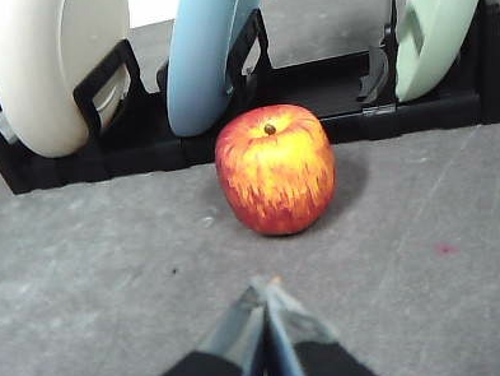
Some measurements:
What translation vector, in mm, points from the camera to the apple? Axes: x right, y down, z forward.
4, -11, 315
